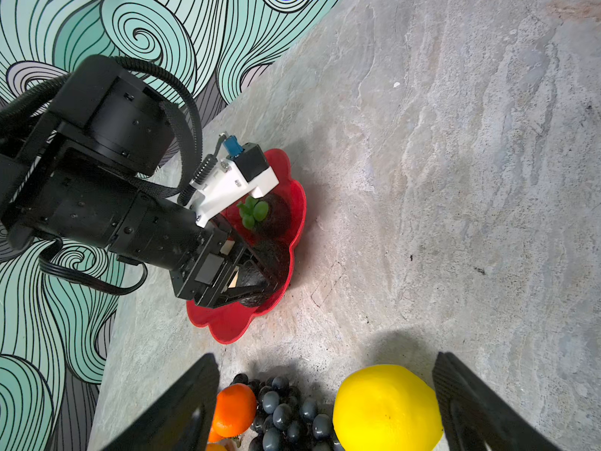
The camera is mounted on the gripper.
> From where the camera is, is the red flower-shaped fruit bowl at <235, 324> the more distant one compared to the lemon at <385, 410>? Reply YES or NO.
YES
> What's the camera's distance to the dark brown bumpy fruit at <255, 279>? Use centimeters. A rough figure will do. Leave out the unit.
28
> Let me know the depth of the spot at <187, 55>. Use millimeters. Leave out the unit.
561
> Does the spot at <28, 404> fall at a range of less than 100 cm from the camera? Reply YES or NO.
YES
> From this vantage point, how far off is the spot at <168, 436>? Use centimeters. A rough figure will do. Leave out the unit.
7
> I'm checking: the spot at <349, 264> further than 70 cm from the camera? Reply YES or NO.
NO
